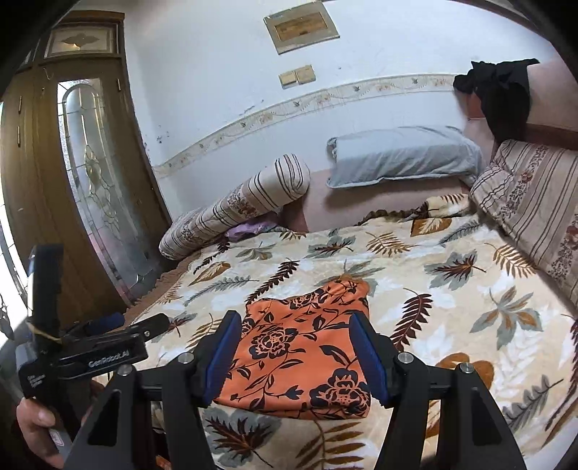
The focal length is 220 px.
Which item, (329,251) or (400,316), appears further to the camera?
(329,251)

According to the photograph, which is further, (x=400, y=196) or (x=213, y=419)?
(x=400, y=196)

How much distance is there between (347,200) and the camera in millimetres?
777

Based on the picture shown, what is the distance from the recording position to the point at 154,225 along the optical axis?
1.199 meters

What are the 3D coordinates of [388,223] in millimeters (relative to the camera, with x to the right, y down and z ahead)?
(321, -105, 697)

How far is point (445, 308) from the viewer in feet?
1.095

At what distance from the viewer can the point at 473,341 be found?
245 millimetres

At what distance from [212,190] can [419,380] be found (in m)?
1.368

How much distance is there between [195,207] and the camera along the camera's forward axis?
52.55 inches

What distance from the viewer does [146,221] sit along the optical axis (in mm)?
1143

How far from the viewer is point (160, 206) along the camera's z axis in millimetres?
1240

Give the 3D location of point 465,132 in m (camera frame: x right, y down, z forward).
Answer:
(0.840, -0.597, 0.709)

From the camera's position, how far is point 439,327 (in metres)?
0.305

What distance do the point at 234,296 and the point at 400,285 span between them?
16.79 inches

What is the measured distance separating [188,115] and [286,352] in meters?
1.385

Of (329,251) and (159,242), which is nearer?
(329,251)

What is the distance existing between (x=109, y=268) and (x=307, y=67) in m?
1.438

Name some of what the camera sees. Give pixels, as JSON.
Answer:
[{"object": "wooden door", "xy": [72, 173]}]
